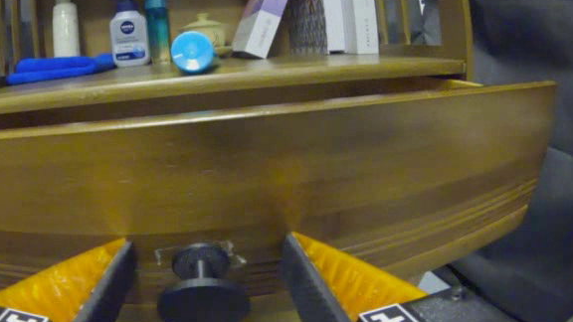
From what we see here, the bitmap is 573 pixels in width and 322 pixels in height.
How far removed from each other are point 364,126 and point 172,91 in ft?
0.42

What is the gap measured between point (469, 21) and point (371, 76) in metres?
0.15

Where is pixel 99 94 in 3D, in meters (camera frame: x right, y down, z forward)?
(-0.124, -0.049, 0.184)

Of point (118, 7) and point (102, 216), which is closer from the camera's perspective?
point (102, 216)

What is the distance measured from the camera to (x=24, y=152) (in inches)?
4.15

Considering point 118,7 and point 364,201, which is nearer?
point 364,201

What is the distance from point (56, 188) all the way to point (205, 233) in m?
0.07

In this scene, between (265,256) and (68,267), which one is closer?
(68,267)

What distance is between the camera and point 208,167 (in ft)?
0.44

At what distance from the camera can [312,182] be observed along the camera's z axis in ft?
0.50

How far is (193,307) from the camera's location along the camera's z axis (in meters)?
0.11

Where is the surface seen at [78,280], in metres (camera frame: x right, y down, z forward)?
(-0.074, 0.057, 0.096)

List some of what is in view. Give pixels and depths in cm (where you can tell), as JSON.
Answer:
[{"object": "drawer knob", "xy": [203, 286]}, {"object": "counter", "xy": [407, 65], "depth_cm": 24.9}, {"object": "tabletop", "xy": [356, 68], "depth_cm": 23.3}, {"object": "small white bottle", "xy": [128, 36], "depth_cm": 41.7}]

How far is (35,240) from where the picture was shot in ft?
0.41

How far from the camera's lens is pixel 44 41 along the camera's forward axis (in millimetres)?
397

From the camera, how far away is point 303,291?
4.84 inches

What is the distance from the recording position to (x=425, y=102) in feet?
0.51

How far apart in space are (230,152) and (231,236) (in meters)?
0.05
